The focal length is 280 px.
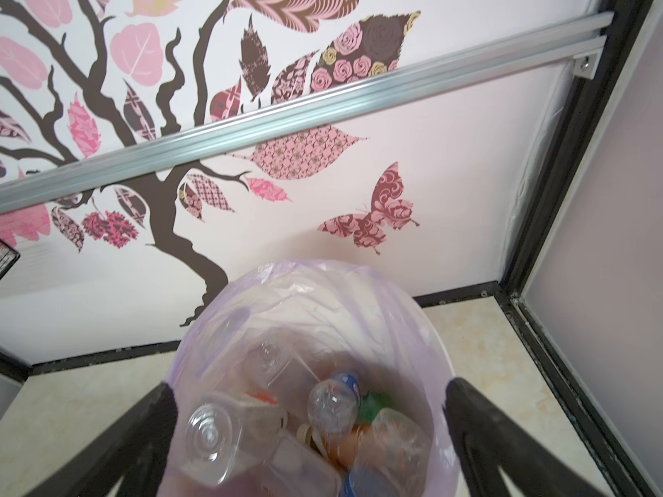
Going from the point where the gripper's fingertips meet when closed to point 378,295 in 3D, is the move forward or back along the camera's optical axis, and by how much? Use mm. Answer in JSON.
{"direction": "forward", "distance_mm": 211}

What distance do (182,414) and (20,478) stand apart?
0.566 m

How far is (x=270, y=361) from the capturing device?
361 millimetres

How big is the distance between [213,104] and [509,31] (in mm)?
365

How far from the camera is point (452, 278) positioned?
24.92 inches

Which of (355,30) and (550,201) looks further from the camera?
(550,201)

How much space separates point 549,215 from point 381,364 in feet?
1.170

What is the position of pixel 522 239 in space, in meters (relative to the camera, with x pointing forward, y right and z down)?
(0.533, 0.341, -0.017)

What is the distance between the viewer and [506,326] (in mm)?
549

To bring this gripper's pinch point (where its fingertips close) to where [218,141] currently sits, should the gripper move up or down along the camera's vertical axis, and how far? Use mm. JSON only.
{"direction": "up", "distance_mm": 174}

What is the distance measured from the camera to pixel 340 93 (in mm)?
319

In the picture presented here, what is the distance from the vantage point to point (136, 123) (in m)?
0.346

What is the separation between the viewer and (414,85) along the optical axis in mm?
325

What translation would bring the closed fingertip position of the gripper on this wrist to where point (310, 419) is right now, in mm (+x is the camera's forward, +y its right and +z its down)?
(295, -21, 172)

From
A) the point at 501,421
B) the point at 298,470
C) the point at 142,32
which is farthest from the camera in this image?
the point at 298,470

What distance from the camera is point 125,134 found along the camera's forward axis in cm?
35.4

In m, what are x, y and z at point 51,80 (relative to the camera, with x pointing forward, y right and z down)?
(0.298, -0.336, -0.188)

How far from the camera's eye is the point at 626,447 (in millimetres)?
454

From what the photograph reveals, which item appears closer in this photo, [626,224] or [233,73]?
[233,73]

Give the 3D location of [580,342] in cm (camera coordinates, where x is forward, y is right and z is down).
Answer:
(49.9, 40.4, 14.3)

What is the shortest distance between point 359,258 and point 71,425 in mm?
677

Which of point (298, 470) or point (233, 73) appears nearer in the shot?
point (233, 73)

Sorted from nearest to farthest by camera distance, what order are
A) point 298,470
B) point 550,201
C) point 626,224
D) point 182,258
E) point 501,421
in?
point 501,421 < point 298,470 < point 626,224 < point 550,201 < point 182,258

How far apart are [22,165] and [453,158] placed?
640 millimetres

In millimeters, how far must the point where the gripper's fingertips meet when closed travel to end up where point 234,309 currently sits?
247

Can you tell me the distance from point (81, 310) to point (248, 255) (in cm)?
40.3

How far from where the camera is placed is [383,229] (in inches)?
21.09
